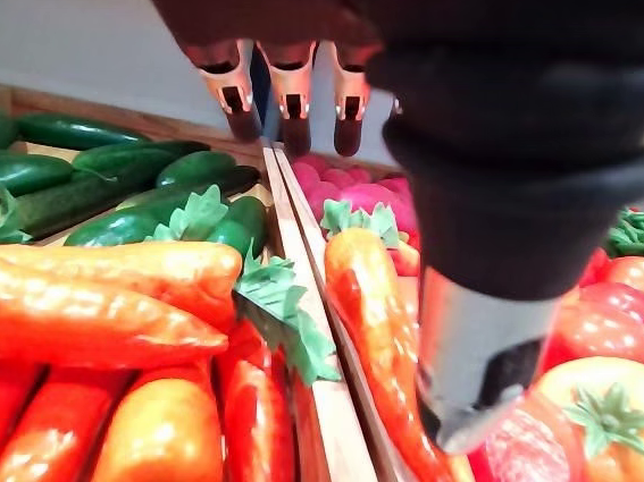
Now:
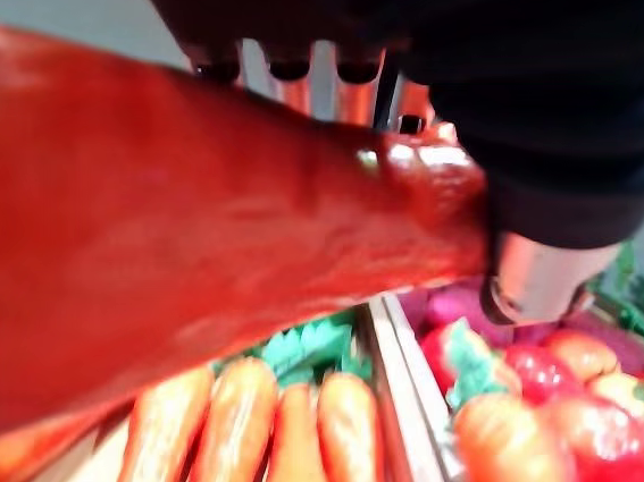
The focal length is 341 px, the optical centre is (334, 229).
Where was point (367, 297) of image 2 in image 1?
moved
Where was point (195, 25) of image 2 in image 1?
on the gripper
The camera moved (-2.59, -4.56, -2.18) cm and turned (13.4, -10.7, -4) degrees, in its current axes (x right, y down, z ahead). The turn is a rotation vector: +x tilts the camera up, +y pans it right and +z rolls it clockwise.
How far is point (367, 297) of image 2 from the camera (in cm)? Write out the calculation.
In image 1: it moved, so can't triangulate
Depth by eye: about 9.0 cm
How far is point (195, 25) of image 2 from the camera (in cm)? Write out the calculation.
In image 1: it moves with the camera, so can't triangulate
Depth by eye: about 6.9 cm
